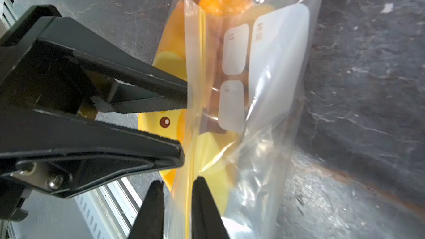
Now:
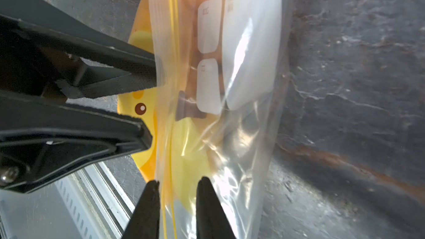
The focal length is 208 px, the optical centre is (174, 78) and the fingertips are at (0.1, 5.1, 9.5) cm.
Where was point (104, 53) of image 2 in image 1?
[143, 80]
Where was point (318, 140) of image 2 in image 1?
[329, 158]
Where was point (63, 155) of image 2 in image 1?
[103, 167]
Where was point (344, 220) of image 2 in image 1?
[352, 233]
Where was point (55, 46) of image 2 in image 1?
[99, 71]
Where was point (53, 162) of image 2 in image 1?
[93, 172]
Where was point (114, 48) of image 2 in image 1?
[152, 76]
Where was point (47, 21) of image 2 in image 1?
[95, 50]
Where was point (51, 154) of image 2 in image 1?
[92, 165]
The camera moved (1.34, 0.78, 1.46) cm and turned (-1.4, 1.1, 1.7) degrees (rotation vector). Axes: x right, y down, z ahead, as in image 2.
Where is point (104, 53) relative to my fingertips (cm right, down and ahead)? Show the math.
Match in image 1: (143, 80)
Lens distortion: small
With the camera's turn undone = (143, 80) rotated by (1.4, -1.1, -1.7) degrees = (139, 76)
Disparity in x = 139 − 104 = 35 px
Pixels from centre = 139 − 174 = -35 px
Depth = (focal length × move right − pixels from centre × move ahead) ÷ disparity = (208 × 1.34 − (-35) × 1.46) ÷ 35 = (278.72 − (-51.1)) ÷ 35 = 329.82 ÷ 35 = 9.4 cm
Right of the camera = (x − centre x) × depth ÷ focal length = (104 − 174) × 9.4 ÷ 208 = -3.2 cm
Down from the camera = (y − centre y) × depth ÷ focal length = (53 − 78) × 9.4 ÷ 208 = -1.1 cm
Offset = (right, down, depth) − fingertips = (-3.2, -1.1, 9.4) − (0.1, 5.1, 9.5) = (-3.3, -6.2, -0.1) cm
Would closing now pinch that exact spot? no
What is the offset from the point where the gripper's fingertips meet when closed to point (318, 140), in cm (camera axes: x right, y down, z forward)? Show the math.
Match in image 1: (329, 158)
Lens distortion: small
With the camera's turn undone = (329, 158) rotated by (1.4, -1.1, -1.7) degrees = (324, 147)
Disparity in y = 147 − 140 = 7 px, too small to triangulate
Depth ≈ 11.1 cm
Right of the camera ≈ 7.7 cm
Down from the camera ≈ 3.1 cm
Offset = (right, down, depth) − fingertips = (7.7, 3.1, 11.1) − (0.1, 5.1, 9.5) = (7.6, -2.0, 1.6) cm
Would closing now pinch that exact spot? no
